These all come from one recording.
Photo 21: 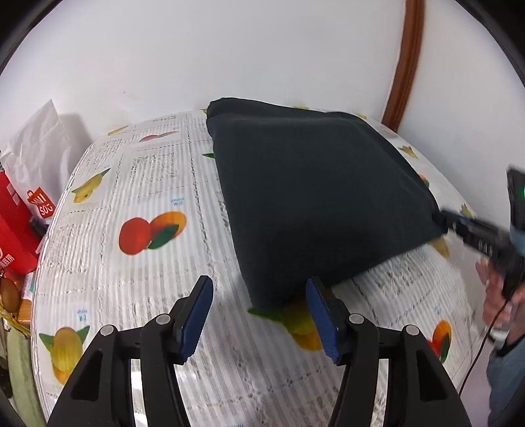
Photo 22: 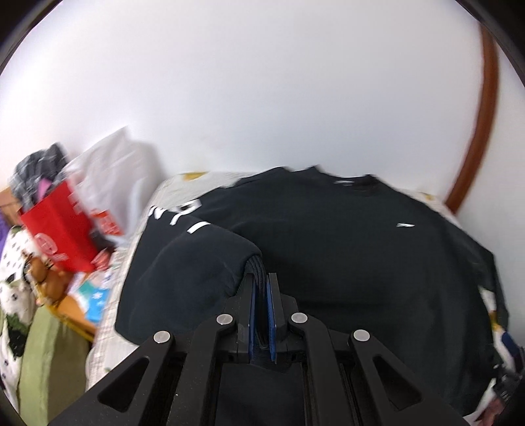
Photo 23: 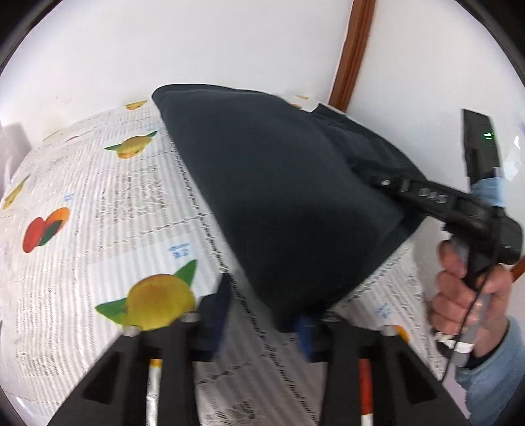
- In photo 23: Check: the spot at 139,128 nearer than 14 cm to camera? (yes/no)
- no
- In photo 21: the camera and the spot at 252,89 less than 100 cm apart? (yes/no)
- yes
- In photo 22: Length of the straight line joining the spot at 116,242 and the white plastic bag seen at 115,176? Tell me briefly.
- approx 22.1 cm
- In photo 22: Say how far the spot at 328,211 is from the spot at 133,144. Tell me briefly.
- About 47.8 cm apart.
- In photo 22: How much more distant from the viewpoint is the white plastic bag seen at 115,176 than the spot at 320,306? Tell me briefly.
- The white plastic bag seen at 115,176 is farther by 12.5 cm.
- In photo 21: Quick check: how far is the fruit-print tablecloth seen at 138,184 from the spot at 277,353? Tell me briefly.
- Around 28.8 cm, point to point.
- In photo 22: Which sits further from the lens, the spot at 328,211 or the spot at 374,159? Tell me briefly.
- The spot at 374,159 is more distant.
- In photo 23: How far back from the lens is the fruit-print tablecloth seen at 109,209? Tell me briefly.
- Close to 15.3 cm.
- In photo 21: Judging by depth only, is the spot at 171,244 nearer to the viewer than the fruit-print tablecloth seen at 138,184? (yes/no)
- yes
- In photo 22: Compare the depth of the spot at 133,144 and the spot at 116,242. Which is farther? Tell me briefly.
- Looks like the spot at 116,242.
